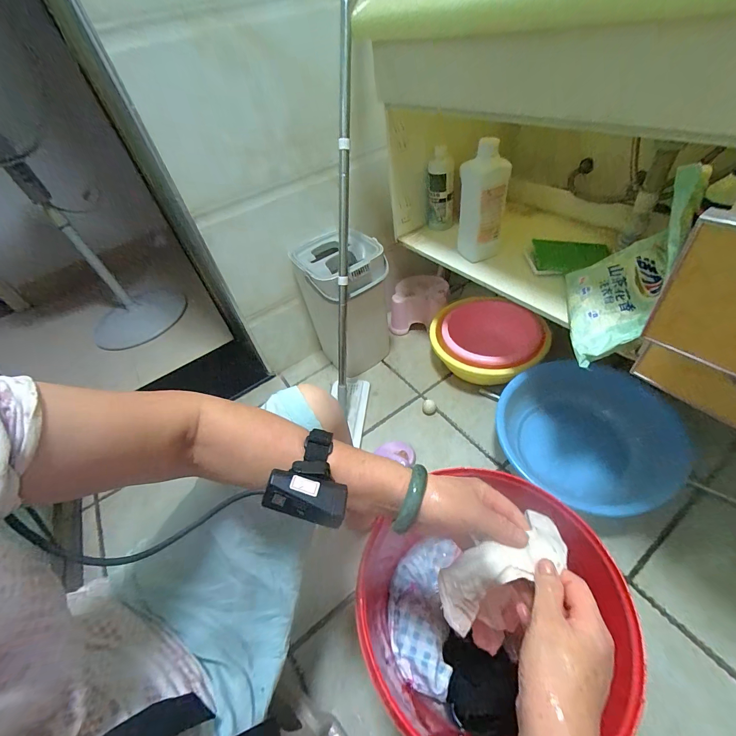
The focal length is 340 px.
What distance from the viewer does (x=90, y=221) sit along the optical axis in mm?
1197

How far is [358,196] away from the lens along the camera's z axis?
3.119 feet

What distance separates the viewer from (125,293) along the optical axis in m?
1.44

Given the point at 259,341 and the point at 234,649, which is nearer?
the point at 234,649

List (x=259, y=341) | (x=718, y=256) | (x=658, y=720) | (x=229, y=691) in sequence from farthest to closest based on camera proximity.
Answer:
(x=259, y=341), (x=658, y=720), (x=229, y=691), (x=718, y=256)

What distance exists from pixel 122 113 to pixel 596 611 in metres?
1.10

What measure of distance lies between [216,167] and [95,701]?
95.5cm

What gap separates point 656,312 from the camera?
1.275 ft

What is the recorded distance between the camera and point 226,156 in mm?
805

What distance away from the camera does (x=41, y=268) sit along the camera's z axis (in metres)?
1.34

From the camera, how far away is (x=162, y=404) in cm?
29.7

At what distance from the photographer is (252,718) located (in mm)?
364

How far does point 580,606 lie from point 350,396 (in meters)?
0.77

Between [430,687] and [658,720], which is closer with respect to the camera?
[430,687]

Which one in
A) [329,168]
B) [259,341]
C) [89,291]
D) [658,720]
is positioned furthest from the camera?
[89,291]

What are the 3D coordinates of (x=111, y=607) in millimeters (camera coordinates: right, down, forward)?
(-278, 259, 365)

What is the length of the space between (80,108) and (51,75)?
0.246 ft

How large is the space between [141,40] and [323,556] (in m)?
1.10

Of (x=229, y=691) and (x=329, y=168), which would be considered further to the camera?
(x=329, y=168)

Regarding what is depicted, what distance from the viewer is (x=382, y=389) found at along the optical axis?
3.473ft

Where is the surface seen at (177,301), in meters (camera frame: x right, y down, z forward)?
(-0.848, -0.296, 1.505)

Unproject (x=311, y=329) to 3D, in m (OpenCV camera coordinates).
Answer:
(-0.182, -0.126, 1.089)

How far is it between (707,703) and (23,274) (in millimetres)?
2277
